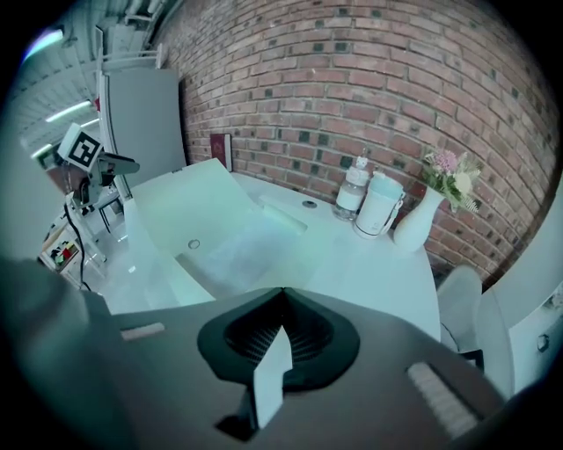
the spot at pixel <382, 130> observed depth: 30.8 cm.
depth at the spot at pixel <237, 145>: 63.4 cm.
farther from lens, the spot at pixel <273, 161> or the spot at pixel <354, 111>: The spot at pixel <273, 161>.
lens-to-spot at pixel <286, 235> distance: 34.7 cm.
distance camera to the spot at pixel <396, 142>: 30.3 cm.
distance from camera to the spot at pixel <329, 162>: 45.6 cm.
